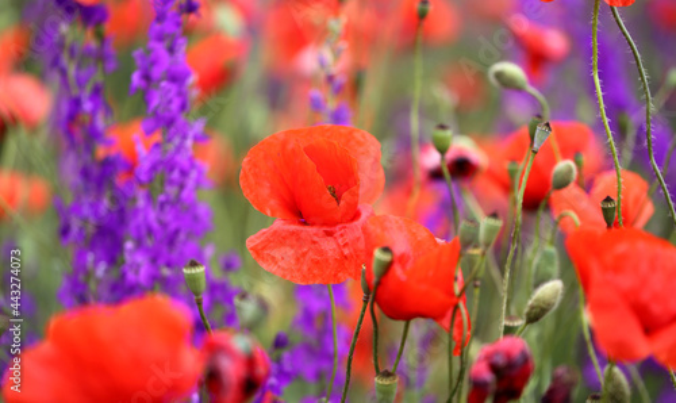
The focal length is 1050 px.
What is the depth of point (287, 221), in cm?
44.3
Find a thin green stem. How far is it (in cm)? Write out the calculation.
Position in the image: (514, 238)
Endpoints: (500, 336), (530, 152)
Apparent size = √((530 − 500)² + (336 − 152)²) = 186 px
Physical size ≈ 7.7 cm
Distance from the camera = focal length × physical size / apparent size = 1050 × 7.7 / 186 = 43.5 cm
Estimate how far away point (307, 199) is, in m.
0.43
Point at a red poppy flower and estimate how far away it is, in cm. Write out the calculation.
Position in the image: (312, 200)
Endpoints: (300, 283), (323, 126)
Apparent size = √((323 − 300)² + (283 − 126)²) = 159 px
Physical size ≈ 6.5 cm
Distance from the camera = focal length × physical size / apparent size = 1050 × 6.5 / 159 = 42.9 cm
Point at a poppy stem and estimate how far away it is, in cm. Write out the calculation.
Position in the image: (415, 119)
Endpoints: (411, 215), (421, 19)
Apparent size = √((421 − 411)² + (215 − 19)²) = 196 px
Physical size ≈ 10.7 cm
Distance from the camera = focal length × physical size / apparent size = 1050 × 10.7 / 196 = 57.3 cm
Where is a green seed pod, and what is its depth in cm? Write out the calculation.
Position in the image: (544, 300)
Endpoints: (526, 322), (561, 281)
Apparent size = √((561 − 526)² + (322 − 281)²) = 54 px
Physical size ≈ 2.1 cm
Distance from the camera = focal length × physical size / apparent size = 1050 × 2.1 / 54 = 40.8 cm
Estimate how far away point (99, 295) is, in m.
0.55
